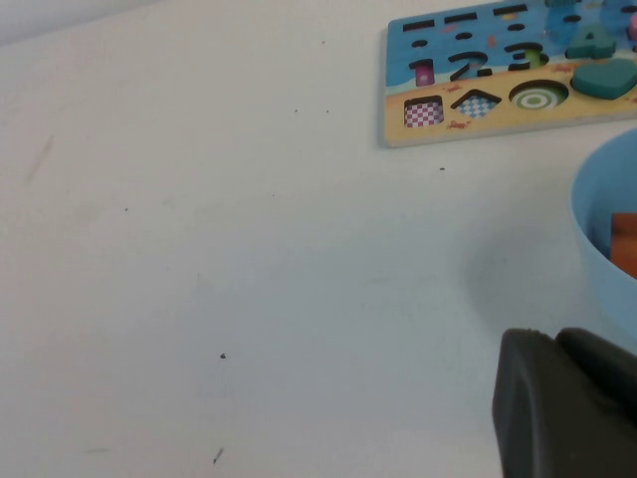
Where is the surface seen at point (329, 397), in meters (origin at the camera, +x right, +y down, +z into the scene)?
(0.004, 0.072, 0.284)

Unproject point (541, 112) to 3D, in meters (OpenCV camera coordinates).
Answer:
(0.144, -0.087, 0.398)

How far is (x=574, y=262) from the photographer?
12.20 inches

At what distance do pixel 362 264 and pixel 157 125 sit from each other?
0.26m

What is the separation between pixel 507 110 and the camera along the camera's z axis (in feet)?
1.34

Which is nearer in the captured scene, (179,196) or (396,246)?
(396,246)

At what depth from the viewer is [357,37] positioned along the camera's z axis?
0.55 meters

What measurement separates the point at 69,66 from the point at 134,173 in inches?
9.75

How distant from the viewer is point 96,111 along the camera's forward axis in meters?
0.55

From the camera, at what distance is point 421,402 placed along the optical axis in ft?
0.89

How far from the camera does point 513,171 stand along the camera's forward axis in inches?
14.58

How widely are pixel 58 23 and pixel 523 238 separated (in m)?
0.64

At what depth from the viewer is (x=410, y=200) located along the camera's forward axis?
0.37 m

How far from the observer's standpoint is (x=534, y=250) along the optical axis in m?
0.32

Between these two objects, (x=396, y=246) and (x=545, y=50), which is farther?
(x=545, y=50)

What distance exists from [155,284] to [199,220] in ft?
0.19

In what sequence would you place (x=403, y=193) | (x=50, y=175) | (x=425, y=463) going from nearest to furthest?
(x=425, y=463), (x=403, y=193), (x=50, y=175)

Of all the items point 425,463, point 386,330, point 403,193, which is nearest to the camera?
point 425,463

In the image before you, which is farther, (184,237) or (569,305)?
(184,237)

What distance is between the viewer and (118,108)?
0.55 meters

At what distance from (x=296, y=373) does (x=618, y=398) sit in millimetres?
219

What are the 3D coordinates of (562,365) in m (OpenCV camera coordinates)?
(0.039, 0.020, 0.099)
